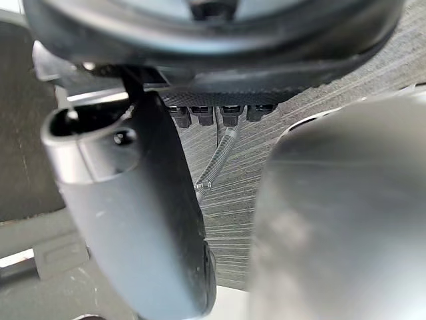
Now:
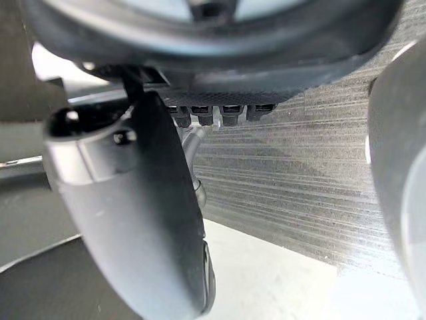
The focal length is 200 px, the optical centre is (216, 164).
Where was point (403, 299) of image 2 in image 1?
out of view
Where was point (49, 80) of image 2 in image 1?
on the gripper
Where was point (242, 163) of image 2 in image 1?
[248, 215]
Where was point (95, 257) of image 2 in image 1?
on the gripper
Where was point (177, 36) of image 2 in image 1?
on the gripper
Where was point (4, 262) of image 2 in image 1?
out of view
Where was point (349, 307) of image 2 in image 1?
out of view
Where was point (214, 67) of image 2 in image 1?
on the gripper
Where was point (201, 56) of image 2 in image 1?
on the gripper
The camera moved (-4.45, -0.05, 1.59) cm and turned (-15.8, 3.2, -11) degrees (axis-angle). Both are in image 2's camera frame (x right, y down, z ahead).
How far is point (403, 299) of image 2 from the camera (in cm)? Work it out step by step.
Match in image 1: out of view, so can't triangulate
Depth by eye ≈ 56.2 cm
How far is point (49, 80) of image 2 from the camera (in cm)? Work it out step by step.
Match in image 1: it moves with the camera, so can't triangulate
Depth by eye ≈ 5.2 cm
